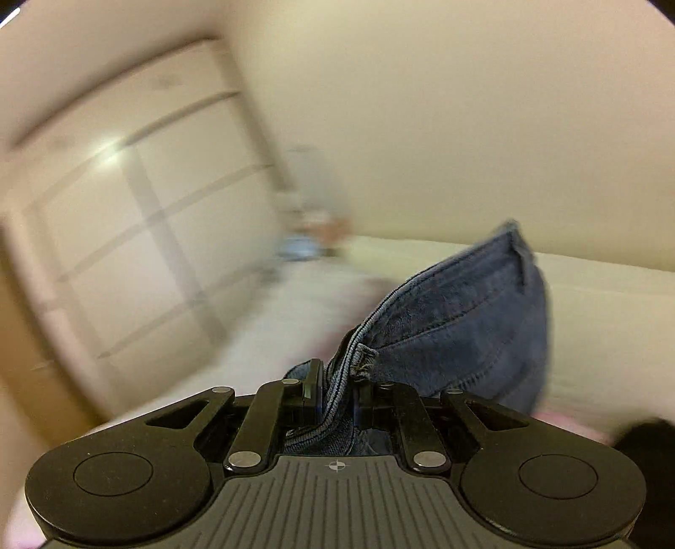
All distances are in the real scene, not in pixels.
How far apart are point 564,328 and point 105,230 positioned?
2361mm

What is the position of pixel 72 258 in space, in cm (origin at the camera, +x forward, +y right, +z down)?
(156.0, -179.3, -22.8)

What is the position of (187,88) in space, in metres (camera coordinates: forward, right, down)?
(1.584, -0.990, -1.344)

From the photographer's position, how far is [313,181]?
140.9 cm

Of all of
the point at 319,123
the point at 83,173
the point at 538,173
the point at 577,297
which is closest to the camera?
the point at 577,297

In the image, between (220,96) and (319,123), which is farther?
(220,96)

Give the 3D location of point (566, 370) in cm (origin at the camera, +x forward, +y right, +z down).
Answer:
(46.0, 42.9, 14.6)

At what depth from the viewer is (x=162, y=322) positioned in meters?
1.91

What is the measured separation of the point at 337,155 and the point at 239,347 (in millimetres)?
795

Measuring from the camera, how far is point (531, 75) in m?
0.43

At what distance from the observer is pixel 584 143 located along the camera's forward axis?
0.43 metres

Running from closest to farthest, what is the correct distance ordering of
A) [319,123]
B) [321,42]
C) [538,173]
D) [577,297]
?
[577,297], [538,173], [321,42], [319,123]

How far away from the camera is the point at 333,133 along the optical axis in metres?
1.08

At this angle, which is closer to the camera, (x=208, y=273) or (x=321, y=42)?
(x=321, y=42)

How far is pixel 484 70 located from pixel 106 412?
2.71 meters

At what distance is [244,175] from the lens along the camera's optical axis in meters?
2.08

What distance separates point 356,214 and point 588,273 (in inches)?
37.35

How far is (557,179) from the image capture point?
1.722ft

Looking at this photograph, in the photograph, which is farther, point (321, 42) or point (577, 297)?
point (321, 42)

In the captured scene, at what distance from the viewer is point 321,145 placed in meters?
1.19

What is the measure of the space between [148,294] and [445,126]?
1.99 meters

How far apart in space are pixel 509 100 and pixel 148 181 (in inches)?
82.82

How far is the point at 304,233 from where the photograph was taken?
170.1 centimetres
